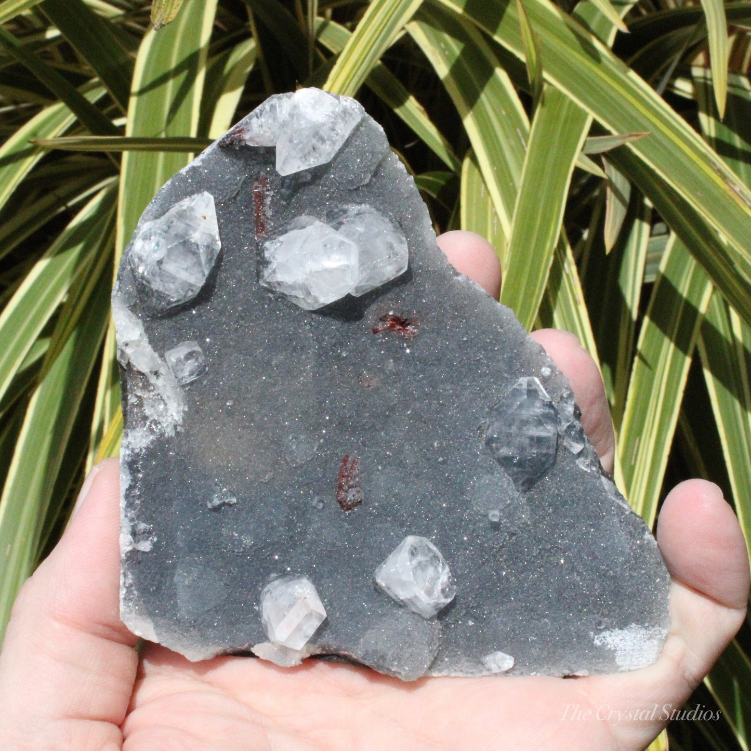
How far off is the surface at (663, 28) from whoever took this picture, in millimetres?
370 millimetres

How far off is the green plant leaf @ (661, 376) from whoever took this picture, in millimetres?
329 millimetres

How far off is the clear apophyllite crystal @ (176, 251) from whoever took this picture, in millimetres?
250 millimetres

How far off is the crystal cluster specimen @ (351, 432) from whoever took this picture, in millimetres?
261 millimetres

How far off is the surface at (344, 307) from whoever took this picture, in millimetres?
259 millimetres

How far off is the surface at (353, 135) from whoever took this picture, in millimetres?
257 millimetres

